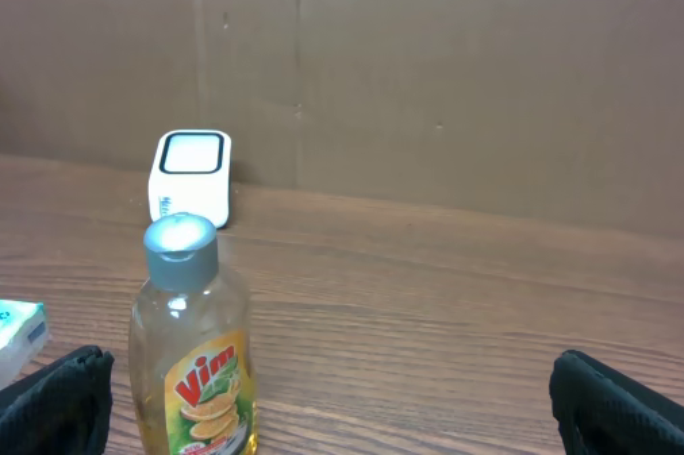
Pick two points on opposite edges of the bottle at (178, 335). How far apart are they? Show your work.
Physical size ≈ 5.5 cm
Edges: (131, 338), (248, 332)
Size in pixels = sqrt((248 - 131)^2 + (338 - 332)^2) = 117 px
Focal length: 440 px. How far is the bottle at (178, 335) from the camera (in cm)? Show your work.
Depth = focal length * physical size / size in pixels = 440 * 5.5 / 117 = 20.7 cm
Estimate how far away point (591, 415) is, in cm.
8.1
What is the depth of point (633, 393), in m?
0.072
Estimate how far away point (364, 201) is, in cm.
62.8
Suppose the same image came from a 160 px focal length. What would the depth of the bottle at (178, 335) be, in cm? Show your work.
Depth = focal length * physical size / size in pixels = 160 * 5.5 / 117 = 7.5 cm
